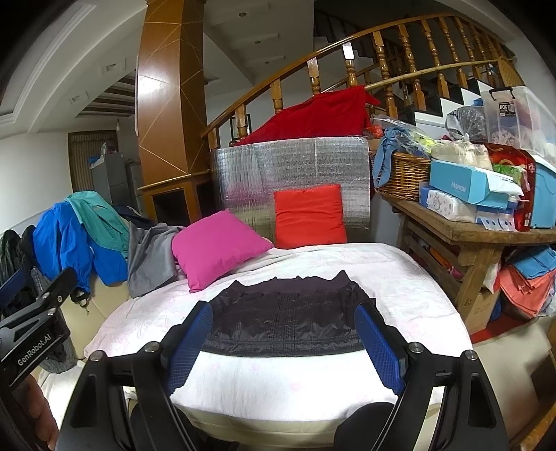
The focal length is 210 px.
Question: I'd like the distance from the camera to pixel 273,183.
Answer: It's roughly 130.6 cm from the lens.

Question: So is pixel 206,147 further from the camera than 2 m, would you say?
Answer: No.

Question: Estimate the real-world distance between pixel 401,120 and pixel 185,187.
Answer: It's about 153.3 cm.

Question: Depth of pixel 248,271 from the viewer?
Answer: Roughly 91.1 cm from the viewpoint.

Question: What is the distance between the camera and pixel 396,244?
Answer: The depth is 134.5 cm.

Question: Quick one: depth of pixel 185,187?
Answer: Estimated at 114.6 cm.

